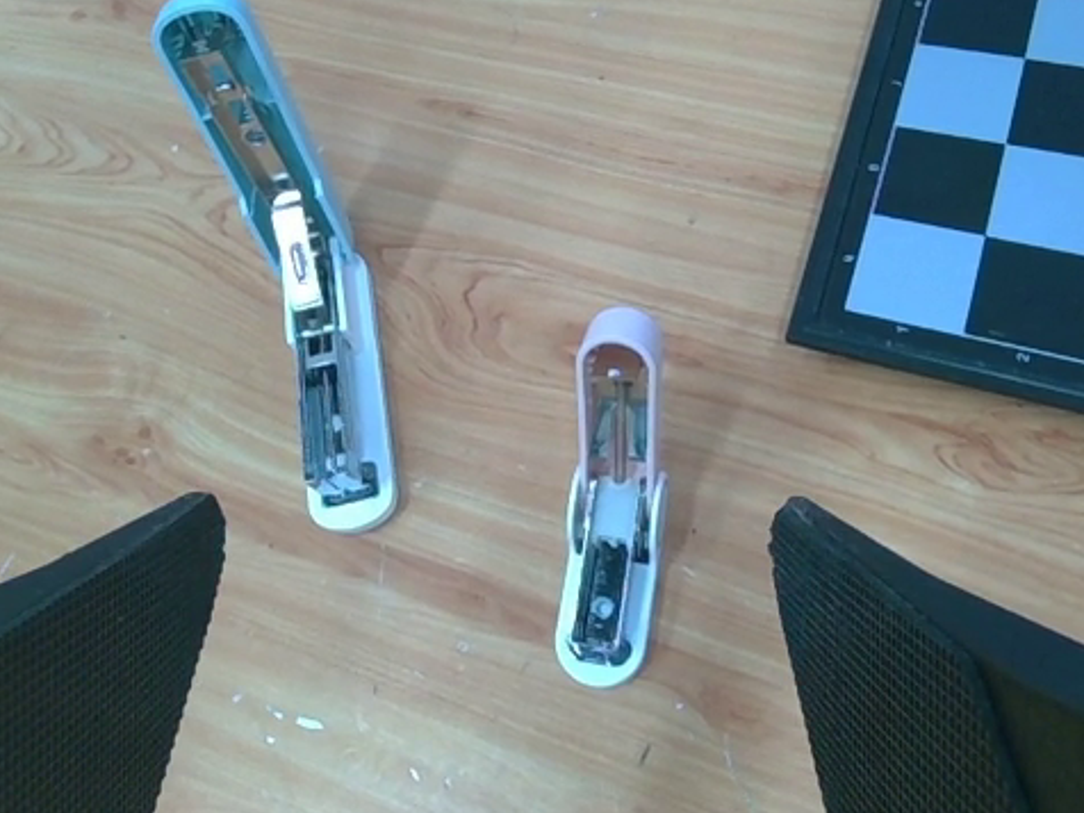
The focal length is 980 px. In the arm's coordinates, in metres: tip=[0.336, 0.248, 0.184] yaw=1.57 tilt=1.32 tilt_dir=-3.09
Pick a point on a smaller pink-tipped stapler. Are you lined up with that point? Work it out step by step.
Smaller pink-tipped stapler: pixel (611, 570)
Spot straight below the gripper: (613, 680)
Gap right in the picture ≈ 0.001 m
Gap up in the picture ≈ 0.030 m
Picture right, in the arm's axes = (cos(yaw), sin(yaw)) = (cos(1.57), sin(1.57)) = (0.001, 1.000)
Picture up, in the arm's axes = (-sin(yaw), cos(yaw)) = (-1.000, 0.001)
Move = gap right × picture right + gap up × picture up = 0.001 × (0.001, 1.000) + 0.030 × (-1.000, 0.001) = (-0.030, 0.001) m
New position = tip + move = (0.336, 0.248) + (-0.030, 0.001) = (0.306, 0.249) m
Length of the move = √((-0.030)² + 0.001²) = 0.030 m
Lined up (within 0.02 m)? 0.030 ≥ 0.02, so no
